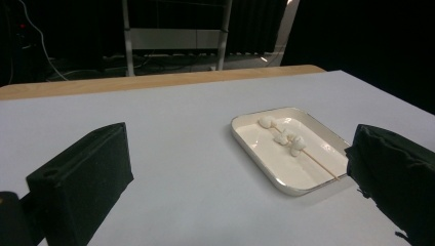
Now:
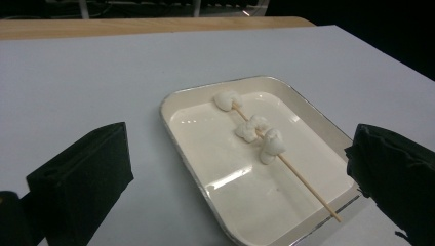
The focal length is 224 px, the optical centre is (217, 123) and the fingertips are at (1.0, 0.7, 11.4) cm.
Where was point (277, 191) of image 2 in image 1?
[303, 170]
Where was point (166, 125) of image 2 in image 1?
[236, 134]
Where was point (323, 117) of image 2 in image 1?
[331, 132]
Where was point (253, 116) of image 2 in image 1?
[285, 129]
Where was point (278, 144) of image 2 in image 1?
[301, 143]
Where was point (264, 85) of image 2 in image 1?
[289, 113]
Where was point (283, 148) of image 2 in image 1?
[305, 145]
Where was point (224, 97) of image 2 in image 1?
[265, 119]
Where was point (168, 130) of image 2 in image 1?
[237, 137]
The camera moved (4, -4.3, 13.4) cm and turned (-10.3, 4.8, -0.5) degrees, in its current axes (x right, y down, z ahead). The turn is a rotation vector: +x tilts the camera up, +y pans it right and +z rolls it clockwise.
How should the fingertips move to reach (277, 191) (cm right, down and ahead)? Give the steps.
In image 1: (303, 170)
Lens distortion: small
Corrected for the turn = (303, 170) rotated by (10.3, -4.8, 0.5) degrees = (280, 129)
Disparity in y = 129 - 191 = -62 px
Pixels from centre = 129 - 123 = 6 px
Depth = (focal length * move down - pixels from centre * move ahead) / disparity = (224 * (-4.3) - 6 * 13.4) / (-62) = (-963.2 - 80.4) / (-62) = -1043.6 / (-62) = 16.8 cm
Right of the camera = (x - centre x) * depth / focal length = (277 - 217) * 16.8 / 224 = 4.5 cm
Down from the camera = (y - centre y) * depth / focal length = (191 - 123) * 16.8 / 224 = 5.1 cm
Offset = (right, down, depth) - fingertips = (4.5, 5.1, 16.8) - (1.0, 0.7, 11.4) = (3.5, 4.4, 5.4) cm
Between the fingers? no
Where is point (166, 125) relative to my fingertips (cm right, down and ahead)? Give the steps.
In image 1: (236, 134)
Lens distortion: small
Corrected for the turn = (236, 134) rotated by (10.3, -4.8, 0.5) degrees = (217, 94)
Disparity in x = 217 - 166 = 51 px
Pixels from centre = 217 - 217 = 0 px
Depth = (focal length * move right - pixels from centre * move ahead) / disparity = (224 * 4 - 0 * 13.4) / 51 = (896 - 0) / 51 = 896 / 51 = 17.6 cm
Right of the camera = (x - centre x) * depth / focal length = (166 - 217) * 17.6 / 224 = -4.0 cm
Down from the camera = (y - centre y) * depth / focal length = (125 - 123) * 17.6 / 224 = 0.2 cm
Offset = (right, down, depth) - fingertips = (-4.0, 0.2, 17.6) - (1.0, 0.7, 11.4) = (-5.0, -0.5, 6.2) cm
Between the fingers? no
